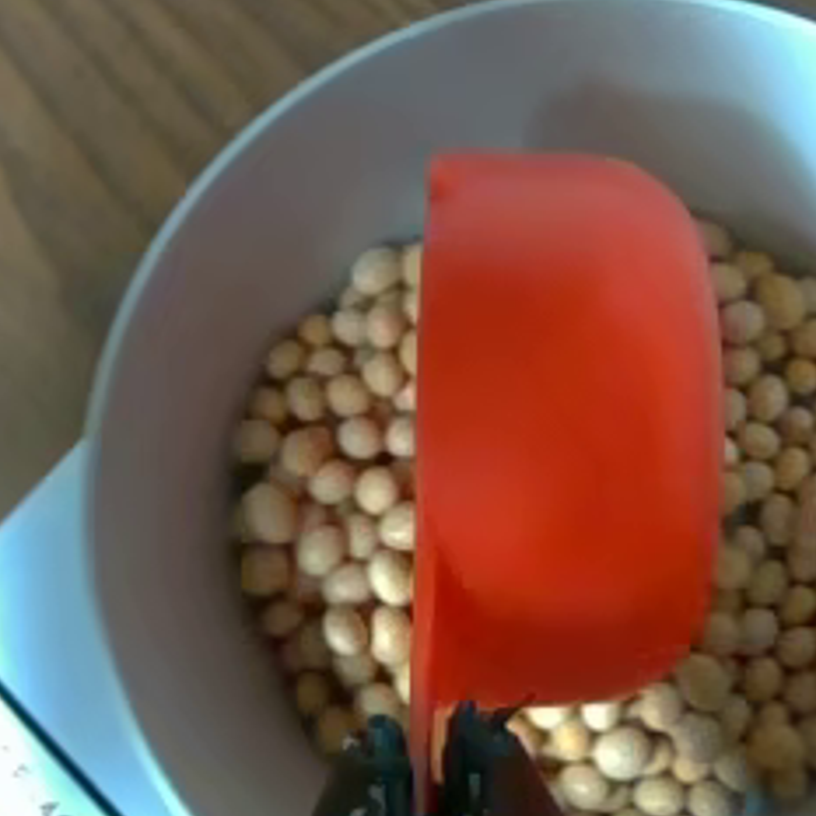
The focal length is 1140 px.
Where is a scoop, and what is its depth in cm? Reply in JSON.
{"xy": [569, 334], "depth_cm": 10.7}
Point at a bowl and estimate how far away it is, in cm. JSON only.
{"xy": [803, 138], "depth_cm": 14.2}
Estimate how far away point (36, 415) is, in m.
0.227
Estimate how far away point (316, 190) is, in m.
0.152
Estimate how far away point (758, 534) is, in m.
0.157
